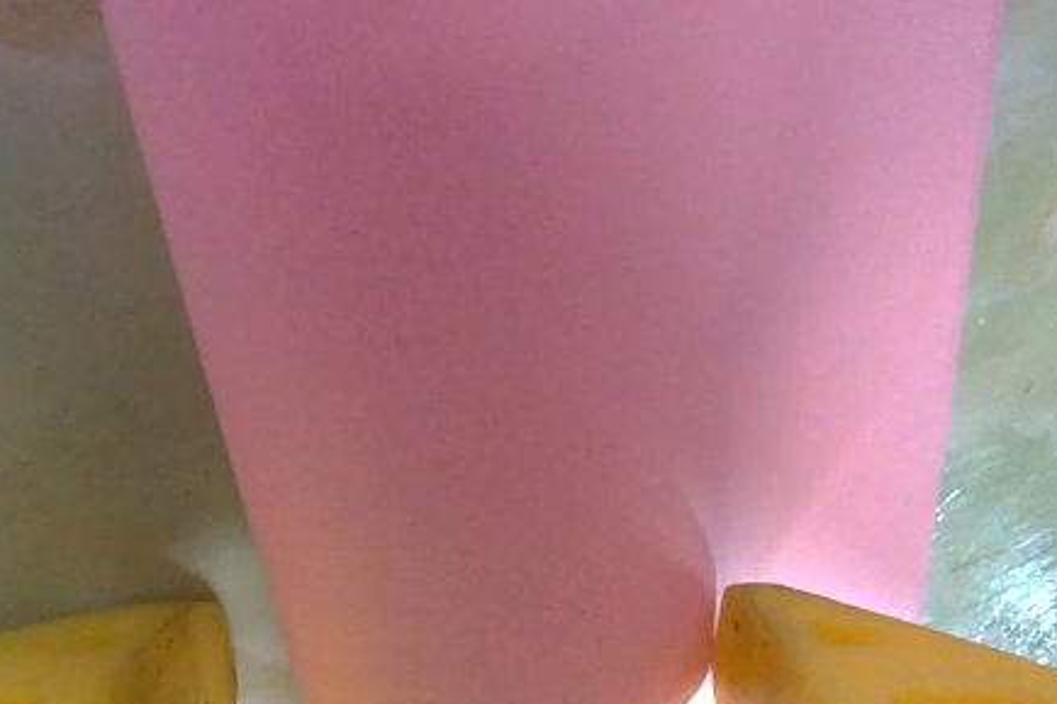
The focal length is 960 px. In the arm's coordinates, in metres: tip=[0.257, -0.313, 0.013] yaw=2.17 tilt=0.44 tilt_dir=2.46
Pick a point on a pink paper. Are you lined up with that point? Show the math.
Pink paper: pixel (551, 18)
Going straight down, the gripper lands at: (455, 570)
Offset right in the image ≈ 0.009 m
Offset up in the image ≈ 0.053 m
Image right, in the arm's axes = (cos(yaw), sin(yaw)) = (cos(2.17), sin(2.17)) = (-0.564, 0.826)
Image up, in the arm's axes = (-sin(yaw), cos(yaw)) = (-0.826, -0.564)
Move = offset right × image right + offset up × image up = 0.009 × (-0.564, 0.826) + 0.053 × (-0.826, -0.564) = (-0.049, -0.022) m
Goal = tip + move = (0.257, -0.313) + (-0.049, -0.022) = (0.208, -0.335) m
Distance to move = √((-0.049)² + (-0.022)²) = 0.054 m
Lined up (within 0.02 m)? 0.054 ≥ 0.02, so no
